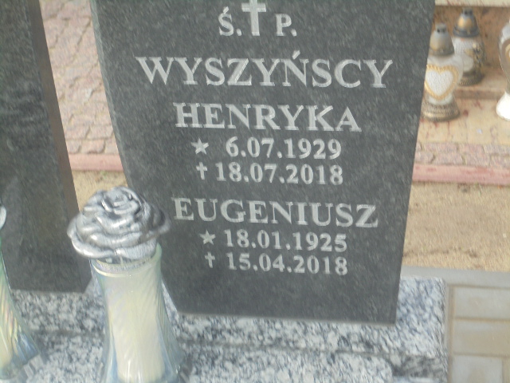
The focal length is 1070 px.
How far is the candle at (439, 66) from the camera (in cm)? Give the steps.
Opposite edges: (444, 24), (437, 121)
True span ≈ 24.8 cm
Span in pixels = √((444 - 437)² + (121 - 24)²) = 97 px
Distance = focal length × true span / span in pixels = 1070 × 24.8 / 97 = 273.6 cm
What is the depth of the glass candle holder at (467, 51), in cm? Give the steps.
Opposite edges: (462, 9), (475, 84)
True span ≈ 20.2 cm
Span in pixels = √((475 - 462)² + (84 - 9)²) = 76 px
Distance = focal length × true span / span in pixels = 1070 × 20.2 / 76 = 284.4 cm
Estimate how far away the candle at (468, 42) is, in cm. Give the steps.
Opposite edges: (463, 8), (476, 84)
True span ≈ 20.4 cm
Span in pixels = √((476 - 463)² + (84 - 8)²) = 77 px
Distance = focal length × true span / span in pixels = 1070 × 20.4 / 77 = 283.5 cm
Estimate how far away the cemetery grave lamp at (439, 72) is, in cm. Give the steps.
Opposite edges: (445, 24), (438, 121)
True span ≈ 24.7 cm
Span in pixels = √((445 - 438)² + (121 - 24)²) = 97 px
Distance = focal length × true span / span in pixels = 1070 × 24.7 / 97 = 272.5 cm
